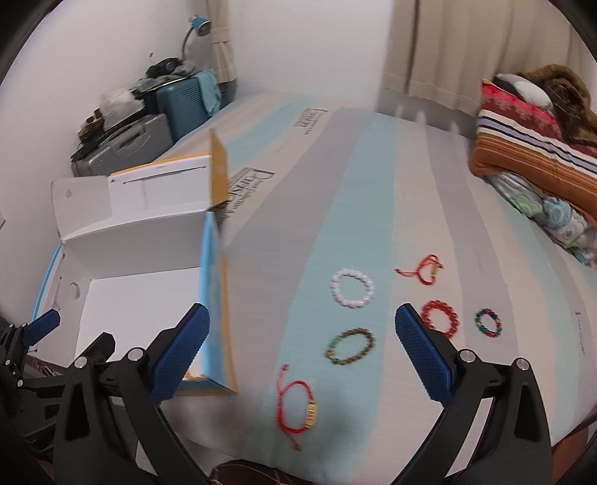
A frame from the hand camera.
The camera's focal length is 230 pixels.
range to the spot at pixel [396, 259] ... 40.6 cm
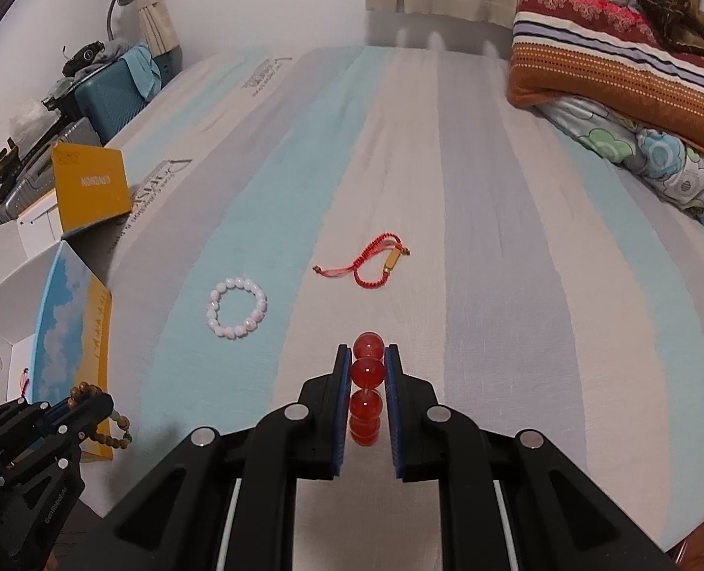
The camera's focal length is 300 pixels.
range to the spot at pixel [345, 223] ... 36.7 cm
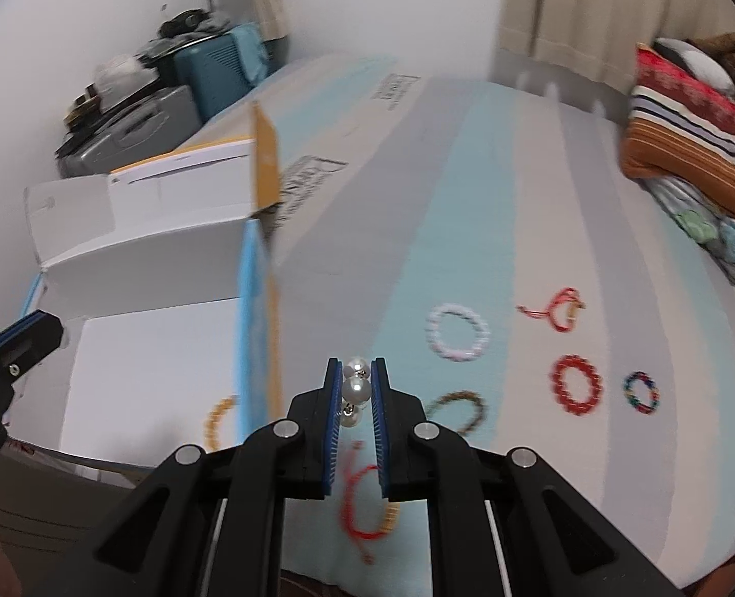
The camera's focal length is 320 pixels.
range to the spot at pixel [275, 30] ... 81.6 cm
